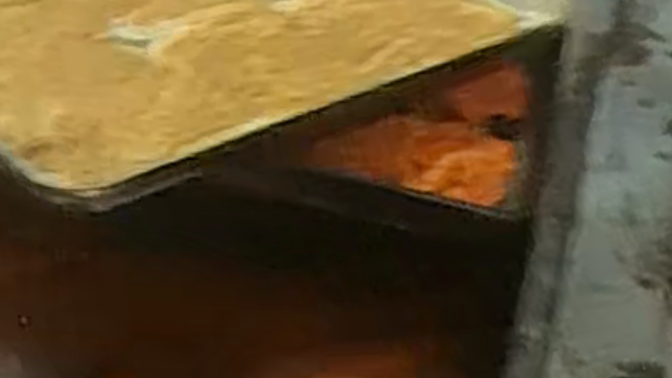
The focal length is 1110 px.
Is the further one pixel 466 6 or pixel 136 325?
pixel 466 6

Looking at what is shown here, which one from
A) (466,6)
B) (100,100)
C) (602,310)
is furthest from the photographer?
(466,6)

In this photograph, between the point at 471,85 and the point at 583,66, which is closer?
the point at 583,66

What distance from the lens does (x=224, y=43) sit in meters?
0.977

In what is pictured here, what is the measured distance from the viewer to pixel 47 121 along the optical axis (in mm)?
821

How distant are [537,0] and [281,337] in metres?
0.448

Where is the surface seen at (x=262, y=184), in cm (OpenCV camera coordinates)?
(-5.9, -0.3, 87.8)

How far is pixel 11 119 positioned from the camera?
0.790 meters

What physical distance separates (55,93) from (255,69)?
0.167 metres

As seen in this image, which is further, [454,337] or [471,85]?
[471,85]

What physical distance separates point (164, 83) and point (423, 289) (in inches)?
10.37

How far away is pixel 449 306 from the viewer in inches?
34.07

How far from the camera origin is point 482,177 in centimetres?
94.2

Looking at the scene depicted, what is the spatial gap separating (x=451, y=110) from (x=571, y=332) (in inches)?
15.57

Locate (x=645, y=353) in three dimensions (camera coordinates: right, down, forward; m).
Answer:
(0.168, 0.089, 0.617)

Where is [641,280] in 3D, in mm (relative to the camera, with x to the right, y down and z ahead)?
(177, 53, 654)

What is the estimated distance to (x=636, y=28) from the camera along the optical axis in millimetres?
849

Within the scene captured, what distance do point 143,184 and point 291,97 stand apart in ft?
0.692

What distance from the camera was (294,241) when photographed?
0.890 m

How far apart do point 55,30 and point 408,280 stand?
0.372m

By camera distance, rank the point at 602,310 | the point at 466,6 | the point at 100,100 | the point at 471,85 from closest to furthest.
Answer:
1. the point at 602,310
2. the point at 100,100
3. the point at 471,85
4. the point at 466,6

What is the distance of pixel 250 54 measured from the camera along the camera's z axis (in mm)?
960

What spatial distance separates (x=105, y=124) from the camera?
80.2 centimetres
